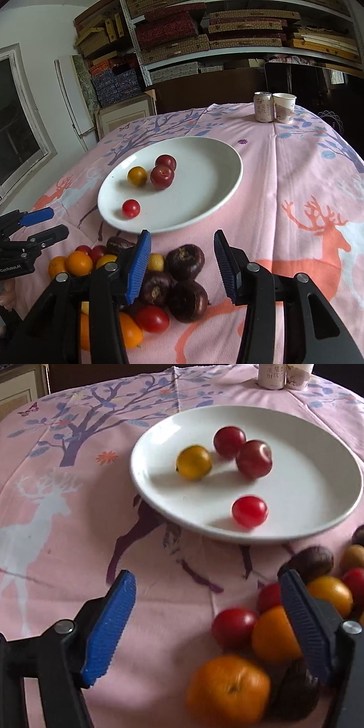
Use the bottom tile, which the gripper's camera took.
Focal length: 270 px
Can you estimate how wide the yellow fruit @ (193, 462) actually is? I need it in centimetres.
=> 3.8 cm
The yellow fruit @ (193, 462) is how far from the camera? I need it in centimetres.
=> 26.8 cm
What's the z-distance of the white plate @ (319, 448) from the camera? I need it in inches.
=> 12.6 in
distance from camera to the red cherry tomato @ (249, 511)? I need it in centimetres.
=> 22.3 cm
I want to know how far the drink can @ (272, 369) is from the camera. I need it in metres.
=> 0.531 m
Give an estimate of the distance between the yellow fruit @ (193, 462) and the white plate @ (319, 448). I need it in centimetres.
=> 17.3 cm
